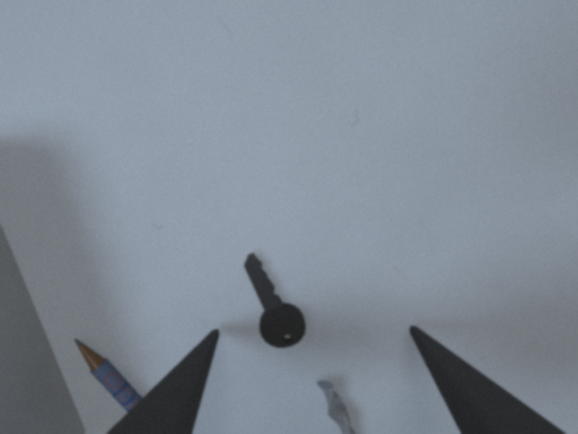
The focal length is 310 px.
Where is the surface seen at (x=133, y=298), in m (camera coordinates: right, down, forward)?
(-0.064, 0.034, 0.128)

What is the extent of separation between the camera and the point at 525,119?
0.369 ft

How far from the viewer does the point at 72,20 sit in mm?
101

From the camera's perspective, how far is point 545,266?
0.421 feet

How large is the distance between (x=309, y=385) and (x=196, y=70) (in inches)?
5.47

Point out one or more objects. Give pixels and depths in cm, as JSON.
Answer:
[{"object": "pen", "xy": [110, 378], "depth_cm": 13.0}, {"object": "key", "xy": [274, 311], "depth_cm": 12.7}]

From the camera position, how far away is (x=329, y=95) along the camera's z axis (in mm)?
109

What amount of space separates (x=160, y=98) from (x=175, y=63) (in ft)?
0.042

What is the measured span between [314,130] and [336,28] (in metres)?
0.034

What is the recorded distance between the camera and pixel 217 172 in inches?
4.52

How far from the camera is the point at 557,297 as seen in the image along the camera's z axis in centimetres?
13.2

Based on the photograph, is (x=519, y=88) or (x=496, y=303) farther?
(x=496, y=303)

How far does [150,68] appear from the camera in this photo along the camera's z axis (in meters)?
0.105

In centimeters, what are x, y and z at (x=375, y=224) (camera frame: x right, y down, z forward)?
(3.4, 0.3, 12.2)

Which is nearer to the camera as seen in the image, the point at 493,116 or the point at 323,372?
the point at 493,116

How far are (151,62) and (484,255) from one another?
0.146 metres

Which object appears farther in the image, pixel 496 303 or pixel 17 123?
pixel 496 303

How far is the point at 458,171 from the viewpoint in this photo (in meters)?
0.117
